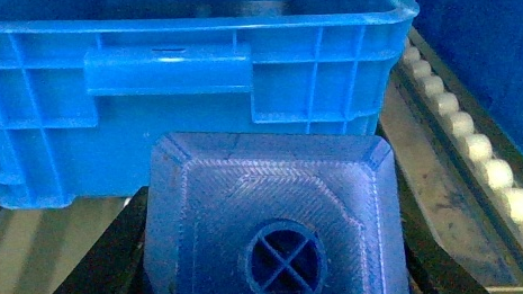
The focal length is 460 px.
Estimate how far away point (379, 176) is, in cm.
6.9
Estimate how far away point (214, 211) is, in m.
0.07
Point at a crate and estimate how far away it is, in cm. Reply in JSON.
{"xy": [63, 55], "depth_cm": 28.8}
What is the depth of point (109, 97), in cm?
30.9
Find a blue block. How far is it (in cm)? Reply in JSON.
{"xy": [276, 250], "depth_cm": 6.6}
